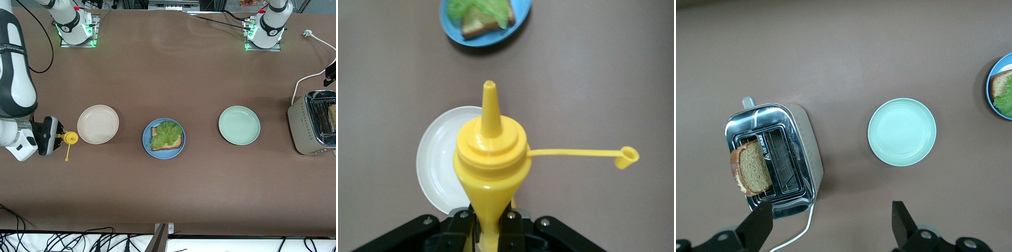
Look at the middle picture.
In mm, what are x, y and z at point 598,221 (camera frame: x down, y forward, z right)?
(150, 318, 143)

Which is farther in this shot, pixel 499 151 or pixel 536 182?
pixel 536 182

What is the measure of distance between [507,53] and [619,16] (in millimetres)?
216

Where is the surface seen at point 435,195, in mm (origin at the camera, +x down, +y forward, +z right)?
(128, 375, -134)

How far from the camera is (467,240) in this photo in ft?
0.31

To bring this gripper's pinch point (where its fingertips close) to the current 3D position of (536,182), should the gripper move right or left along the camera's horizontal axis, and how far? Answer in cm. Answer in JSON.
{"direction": "right", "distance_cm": 6.2}

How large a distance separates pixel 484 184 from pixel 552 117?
289 mm

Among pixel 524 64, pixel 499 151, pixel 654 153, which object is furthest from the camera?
pixel 524 64

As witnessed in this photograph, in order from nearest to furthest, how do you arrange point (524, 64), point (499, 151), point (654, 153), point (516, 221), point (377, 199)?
point (499, 151) < point (516, 221) < point (654, 153) < point (524, 64) < point (377, 199)

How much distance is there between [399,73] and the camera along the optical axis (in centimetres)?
47.1

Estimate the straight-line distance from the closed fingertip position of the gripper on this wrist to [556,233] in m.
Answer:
0.07

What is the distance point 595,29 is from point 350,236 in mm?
648

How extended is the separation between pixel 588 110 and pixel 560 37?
0.501ft

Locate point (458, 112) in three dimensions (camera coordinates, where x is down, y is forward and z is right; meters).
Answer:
(-0.027, 0.391, -0.095)

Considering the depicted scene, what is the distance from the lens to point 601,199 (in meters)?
0.32

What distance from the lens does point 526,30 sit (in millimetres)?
409

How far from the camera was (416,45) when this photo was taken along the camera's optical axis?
18.67 inches

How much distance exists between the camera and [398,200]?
41.4 cm

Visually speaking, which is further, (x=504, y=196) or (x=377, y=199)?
(x=377, y=199)

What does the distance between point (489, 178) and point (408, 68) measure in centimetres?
46.3

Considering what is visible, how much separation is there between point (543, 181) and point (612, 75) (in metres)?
0.22

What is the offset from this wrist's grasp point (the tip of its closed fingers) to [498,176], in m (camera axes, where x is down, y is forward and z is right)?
(-0.037, -0.071, 0.007)

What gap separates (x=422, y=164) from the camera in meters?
0.39

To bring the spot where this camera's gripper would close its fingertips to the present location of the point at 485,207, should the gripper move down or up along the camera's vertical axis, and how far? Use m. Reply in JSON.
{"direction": "up", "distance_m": 0.017}

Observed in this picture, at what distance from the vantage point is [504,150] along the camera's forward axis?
0.09 metres

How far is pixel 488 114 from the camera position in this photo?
86 mm

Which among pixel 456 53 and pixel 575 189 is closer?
pixel 575 189
